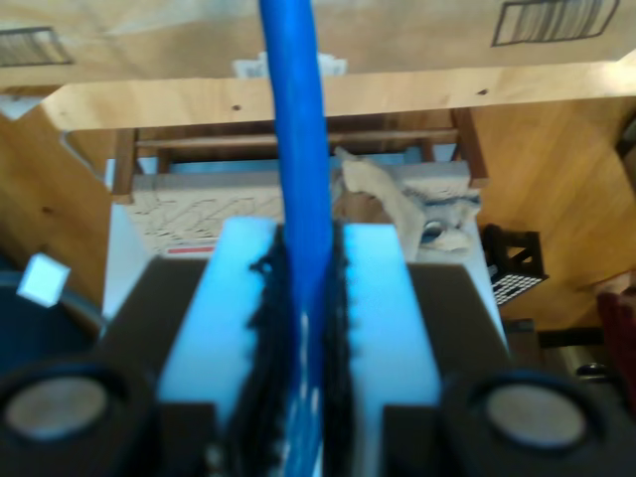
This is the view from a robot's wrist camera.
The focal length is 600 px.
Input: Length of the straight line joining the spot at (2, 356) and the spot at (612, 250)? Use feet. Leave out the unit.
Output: 8
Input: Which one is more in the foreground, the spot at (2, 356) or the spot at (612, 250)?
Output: spot at (2, 356)
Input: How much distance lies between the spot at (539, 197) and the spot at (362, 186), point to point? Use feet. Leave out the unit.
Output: 4
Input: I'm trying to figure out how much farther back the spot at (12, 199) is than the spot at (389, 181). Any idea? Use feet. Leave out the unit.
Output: 2
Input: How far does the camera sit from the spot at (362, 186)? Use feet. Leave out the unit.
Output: 4
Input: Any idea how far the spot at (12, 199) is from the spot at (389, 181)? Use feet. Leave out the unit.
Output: 4
